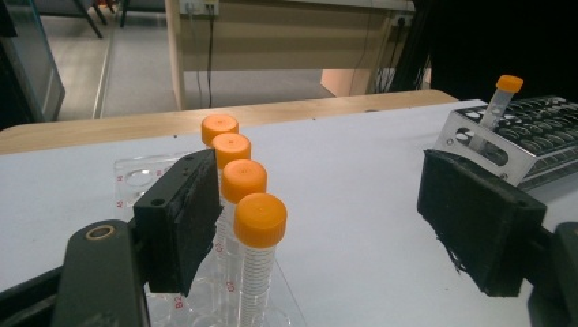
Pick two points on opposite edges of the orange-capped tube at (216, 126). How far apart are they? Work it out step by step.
True size ≈ 2.0 cm
Edge pixels: (202, 134), (233, 117)
Size in pixels = √((233 - 202)² + (134 - 117)²) = 35 px
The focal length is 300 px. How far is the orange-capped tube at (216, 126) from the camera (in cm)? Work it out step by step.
Distance from the camera = focal length · true size / size in pixels = 300 · 2.0 / 35 = 17.1 cm
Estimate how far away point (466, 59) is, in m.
1.25
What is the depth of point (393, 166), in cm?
37.3
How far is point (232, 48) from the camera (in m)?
1.47
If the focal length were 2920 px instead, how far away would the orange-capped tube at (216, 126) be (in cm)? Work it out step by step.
Distance from the camera = focal length · true size / size in pixels = 2920 · 2.0 / 35 = 166.9 cm
